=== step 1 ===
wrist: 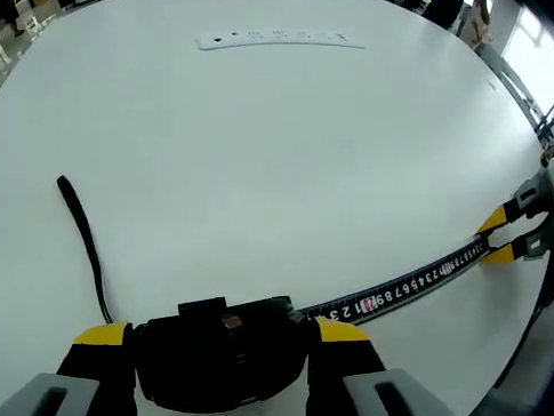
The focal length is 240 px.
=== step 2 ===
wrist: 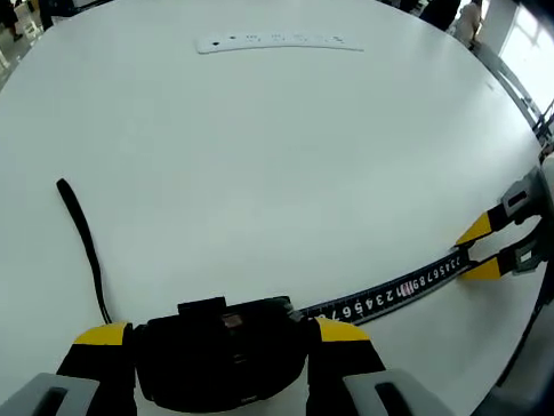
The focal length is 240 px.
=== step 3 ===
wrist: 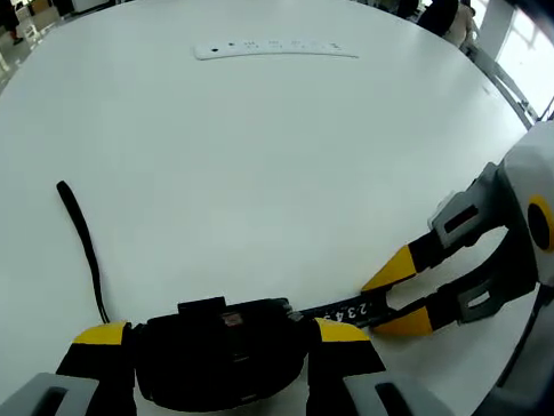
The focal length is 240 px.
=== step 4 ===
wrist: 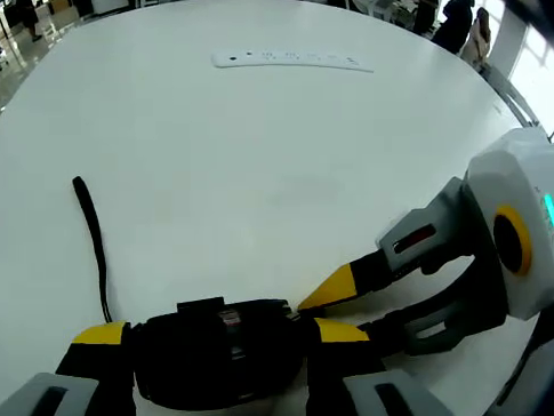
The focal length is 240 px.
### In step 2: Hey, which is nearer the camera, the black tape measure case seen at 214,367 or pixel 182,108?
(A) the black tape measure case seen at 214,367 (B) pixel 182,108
(A)

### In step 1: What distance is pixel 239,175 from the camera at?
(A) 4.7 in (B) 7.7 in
(B)

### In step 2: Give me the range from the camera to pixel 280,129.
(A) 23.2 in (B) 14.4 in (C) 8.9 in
(C)

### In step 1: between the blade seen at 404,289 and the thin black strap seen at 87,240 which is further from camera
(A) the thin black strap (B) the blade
(B)

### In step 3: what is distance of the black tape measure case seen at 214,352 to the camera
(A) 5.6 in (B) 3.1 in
(B)

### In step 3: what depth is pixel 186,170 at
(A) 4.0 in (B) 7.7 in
(B)

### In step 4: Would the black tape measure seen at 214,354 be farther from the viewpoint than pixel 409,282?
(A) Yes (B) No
(B)

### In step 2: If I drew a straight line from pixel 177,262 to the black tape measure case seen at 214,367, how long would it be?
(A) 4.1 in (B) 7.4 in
(A)

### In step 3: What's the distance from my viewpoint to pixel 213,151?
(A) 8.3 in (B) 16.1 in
(A)

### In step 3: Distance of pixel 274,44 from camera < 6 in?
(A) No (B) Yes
(A)

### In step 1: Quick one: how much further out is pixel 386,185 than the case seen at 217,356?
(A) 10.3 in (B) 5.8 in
(B)

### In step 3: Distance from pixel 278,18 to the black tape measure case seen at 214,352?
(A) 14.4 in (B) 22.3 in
(B)

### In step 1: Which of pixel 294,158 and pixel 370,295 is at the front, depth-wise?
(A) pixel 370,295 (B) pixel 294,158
(A)

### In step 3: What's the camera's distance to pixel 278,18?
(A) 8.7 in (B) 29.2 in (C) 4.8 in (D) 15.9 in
(D)

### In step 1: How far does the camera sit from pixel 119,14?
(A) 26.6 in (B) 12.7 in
(B)

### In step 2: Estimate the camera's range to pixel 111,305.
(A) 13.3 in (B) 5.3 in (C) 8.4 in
(B)

